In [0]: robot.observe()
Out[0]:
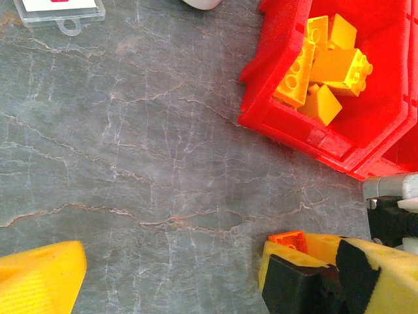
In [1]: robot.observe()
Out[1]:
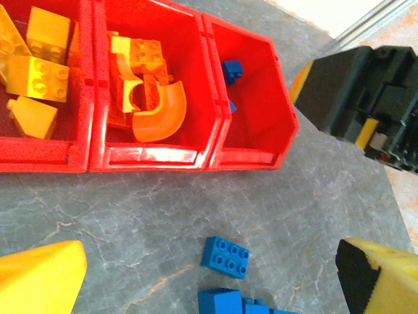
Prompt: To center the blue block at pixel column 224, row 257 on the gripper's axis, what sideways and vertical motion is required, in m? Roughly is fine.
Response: right: 0.02, down: 0.14

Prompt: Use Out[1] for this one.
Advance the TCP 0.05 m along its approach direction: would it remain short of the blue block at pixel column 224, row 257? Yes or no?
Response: Yes

